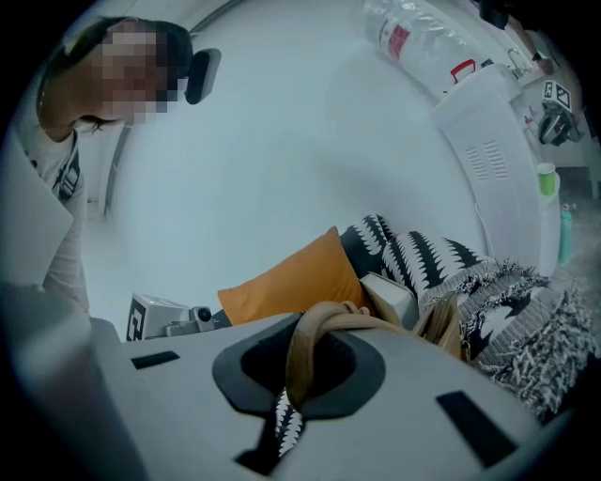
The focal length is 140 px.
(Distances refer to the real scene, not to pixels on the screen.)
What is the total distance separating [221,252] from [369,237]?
0.691m

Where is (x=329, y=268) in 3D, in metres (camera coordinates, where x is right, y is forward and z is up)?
(0.071, 0.381, -0.068)

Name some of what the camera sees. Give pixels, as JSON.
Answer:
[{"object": "plastic bottle", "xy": [413, 42]}]

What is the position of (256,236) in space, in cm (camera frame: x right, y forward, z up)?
(-20.5, 60.4, 3.2)

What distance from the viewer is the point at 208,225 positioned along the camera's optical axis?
0.650 m

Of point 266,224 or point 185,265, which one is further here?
point 185,265

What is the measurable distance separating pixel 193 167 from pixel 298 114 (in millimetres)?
587

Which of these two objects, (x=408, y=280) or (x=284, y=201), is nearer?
(x=408, y=280)

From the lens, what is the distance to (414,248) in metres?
0.282

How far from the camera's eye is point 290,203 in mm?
539

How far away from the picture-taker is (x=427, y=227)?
447 mm

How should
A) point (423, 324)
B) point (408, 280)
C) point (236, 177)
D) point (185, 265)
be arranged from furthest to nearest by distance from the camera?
point (185, 265) → point (236, 177) → point (408, 280) → point (423, 324)

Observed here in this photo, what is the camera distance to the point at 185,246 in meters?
0.726

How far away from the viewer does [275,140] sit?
1.588 ft

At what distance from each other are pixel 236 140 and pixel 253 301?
2.199 ft

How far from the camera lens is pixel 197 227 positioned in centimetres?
66.9

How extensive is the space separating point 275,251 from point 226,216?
290 millimetres

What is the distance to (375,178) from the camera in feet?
1.482
